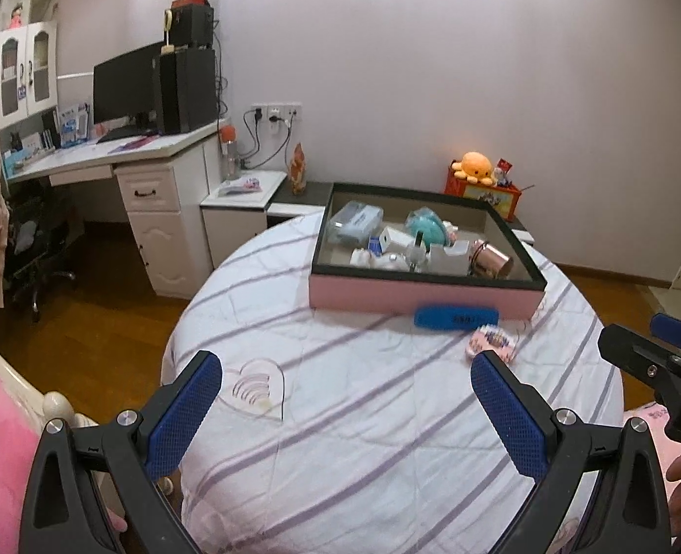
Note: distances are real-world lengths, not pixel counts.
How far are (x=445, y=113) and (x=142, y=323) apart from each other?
1.715 m

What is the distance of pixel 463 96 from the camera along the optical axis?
1138mm

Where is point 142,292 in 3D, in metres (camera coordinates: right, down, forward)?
(-1.026, 0.089, 1.327)

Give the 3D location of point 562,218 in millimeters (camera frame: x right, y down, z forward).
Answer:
(1338, -338, 1444)

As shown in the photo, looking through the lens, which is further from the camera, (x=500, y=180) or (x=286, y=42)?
(x=500, y=180)

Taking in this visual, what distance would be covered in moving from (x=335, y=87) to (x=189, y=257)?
0.990m

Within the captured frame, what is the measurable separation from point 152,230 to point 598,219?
2.481 m

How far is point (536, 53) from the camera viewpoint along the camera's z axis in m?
0.923

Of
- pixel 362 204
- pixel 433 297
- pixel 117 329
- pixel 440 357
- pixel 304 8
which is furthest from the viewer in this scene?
pixel 117 329

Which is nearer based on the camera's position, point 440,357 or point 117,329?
point 440,357

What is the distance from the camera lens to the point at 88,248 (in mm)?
1584

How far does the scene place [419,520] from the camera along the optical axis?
16.2 centimetres

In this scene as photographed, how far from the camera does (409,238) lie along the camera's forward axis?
0.407 metres

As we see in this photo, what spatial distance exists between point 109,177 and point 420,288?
1.252 metres

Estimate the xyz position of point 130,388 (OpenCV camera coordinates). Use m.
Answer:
(-0.818, 0.443, 0.916)

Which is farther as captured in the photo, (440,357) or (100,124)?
(100,124)

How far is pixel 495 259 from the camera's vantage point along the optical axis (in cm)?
36.2

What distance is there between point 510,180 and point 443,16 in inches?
34.27

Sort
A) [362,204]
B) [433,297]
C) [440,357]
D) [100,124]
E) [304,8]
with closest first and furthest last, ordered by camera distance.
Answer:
[440,357] < [433,297] < [362,204] < [304,8] < [100,124]

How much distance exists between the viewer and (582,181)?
1280 millimetres

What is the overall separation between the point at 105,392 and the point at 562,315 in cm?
141.8

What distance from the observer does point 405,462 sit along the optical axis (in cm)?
20.2

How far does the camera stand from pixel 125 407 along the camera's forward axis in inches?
33.45
